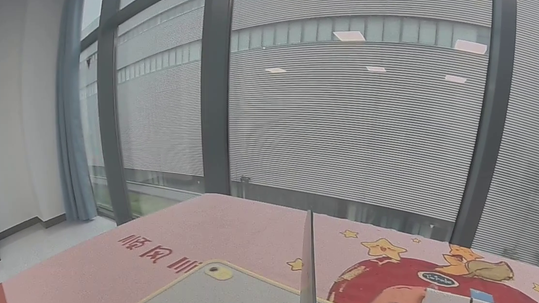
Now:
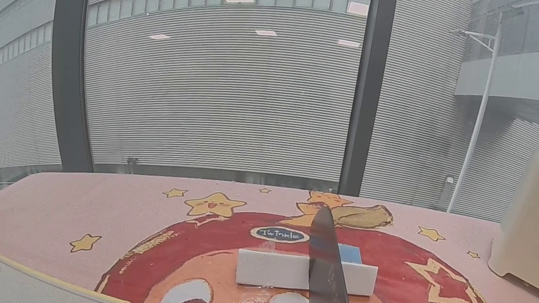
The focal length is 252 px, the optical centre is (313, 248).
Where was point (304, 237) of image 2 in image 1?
[455, 283]
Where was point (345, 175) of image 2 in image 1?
[462, 216]
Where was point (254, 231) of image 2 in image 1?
[420, 274]
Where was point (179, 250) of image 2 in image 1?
[375, 281]
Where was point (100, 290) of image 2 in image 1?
[333, 302]
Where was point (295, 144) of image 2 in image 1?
[417, 188]
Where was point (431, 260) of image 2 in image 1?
out of view
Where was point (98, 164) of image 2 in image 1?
[235, 184]
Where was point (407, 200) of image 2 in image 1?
[517, 250]
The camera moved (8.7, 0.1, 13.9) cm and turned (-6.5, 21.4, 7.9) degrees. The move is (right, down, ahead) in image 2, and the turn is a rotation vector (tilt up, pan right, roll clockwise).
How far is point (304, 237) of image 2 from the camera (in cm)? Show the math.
In image 1: (455, 283)
Lens distortion: too large to triangulate
Depth by eye ≈ 28.6 cm
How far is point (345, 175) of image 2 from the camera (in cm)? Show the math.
In image 1: (462, 216)
Lens distortion: too large to triangulate
Depth by eye ≈ 104.1 cm
